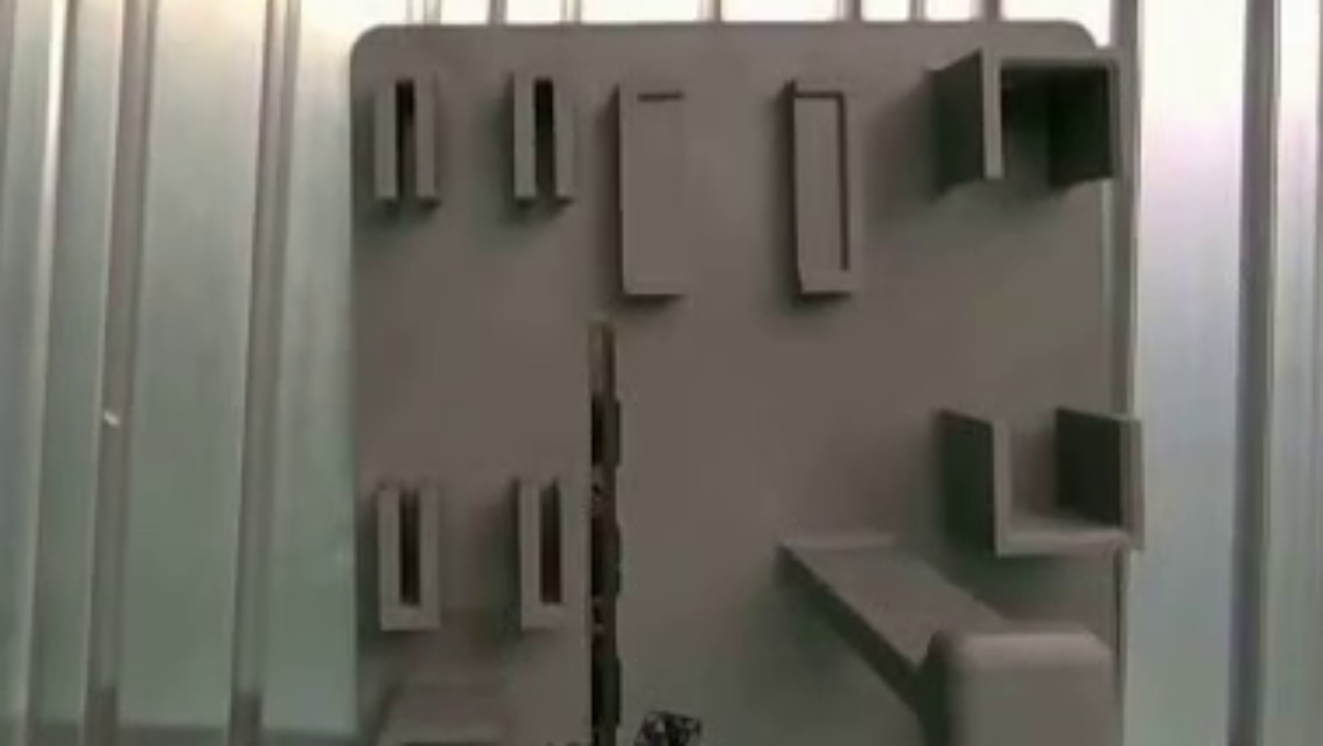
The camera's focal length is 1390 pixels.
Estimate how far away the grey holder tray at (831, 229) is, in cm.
35.8
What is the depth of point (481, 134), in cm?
38.0
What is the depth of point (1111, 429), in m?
0.348
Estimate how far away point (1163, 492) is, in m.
0.386
